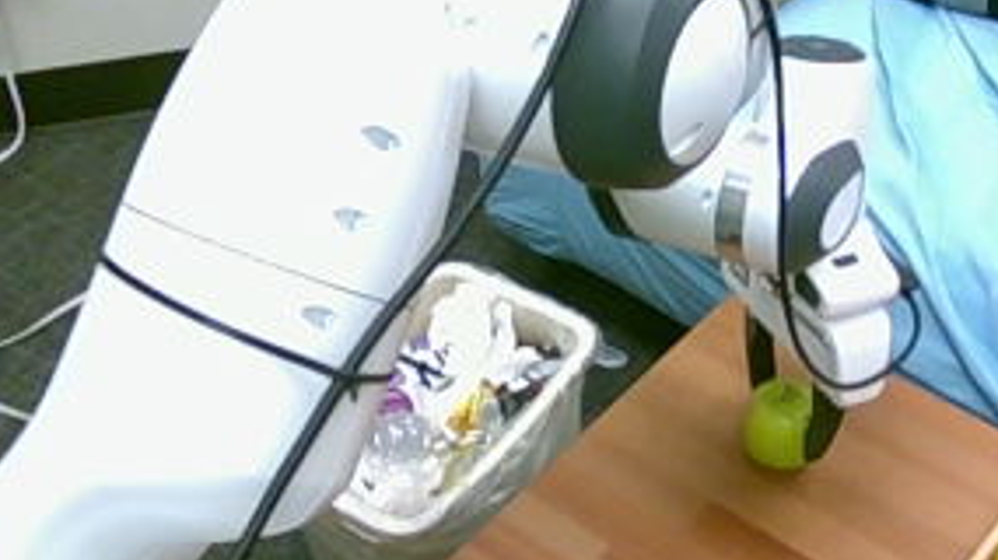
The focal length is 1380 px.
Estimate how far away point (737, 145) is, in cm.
90.8
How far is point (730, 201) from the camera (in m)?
0.901
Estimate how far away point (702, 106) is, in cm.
52.0
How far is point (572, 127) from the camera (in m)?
0.522
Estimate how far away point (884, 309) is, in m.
1.007
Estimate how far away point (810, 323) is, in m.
1.048
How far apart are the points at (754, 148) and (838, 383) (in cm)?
20.7
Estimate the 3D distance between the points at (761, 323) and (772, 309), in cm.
4.6
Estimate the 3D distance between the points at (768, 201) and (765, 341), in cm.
27.7
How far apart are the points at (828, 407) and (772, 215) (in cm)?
23.9
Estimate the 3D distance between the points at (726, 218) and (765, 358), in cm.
27.8
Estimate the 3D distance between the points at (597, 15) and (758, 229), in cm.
41.0
